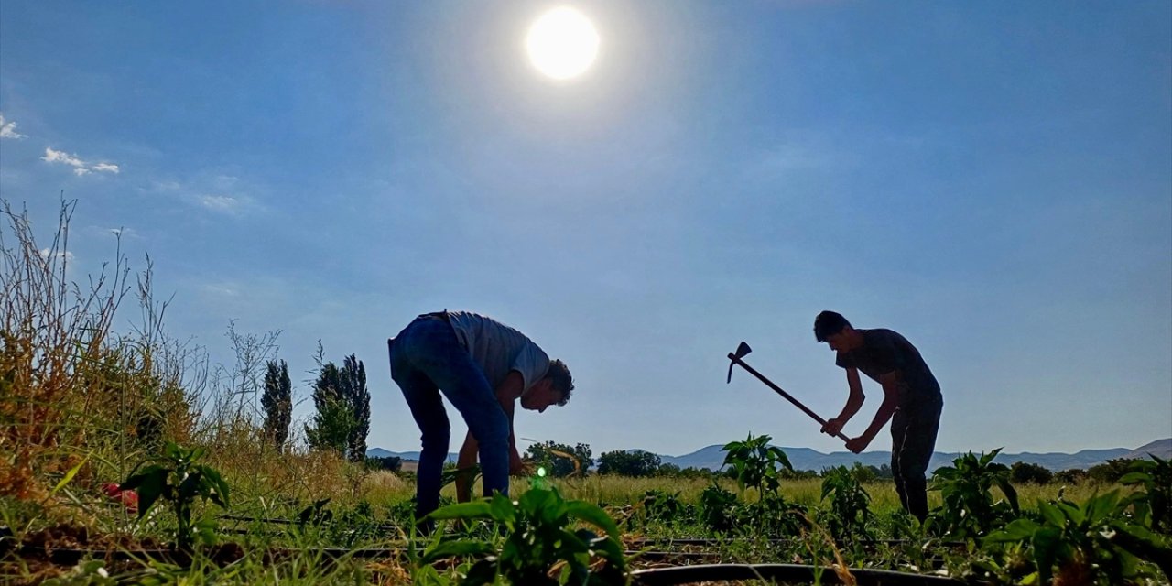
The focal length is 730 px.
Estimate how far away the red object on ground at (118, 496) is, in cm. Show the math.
Opposite edges: (102, 485), (137, 509)
Actual size ≈ 16.8 cm
Size in pixels = √((137 − 102)² + (509 − 485)²) = 42 px
Depth = focal length × actual size ÷ size in pixels = 730 × 16.8 ÷ 42 = 292.0 cm
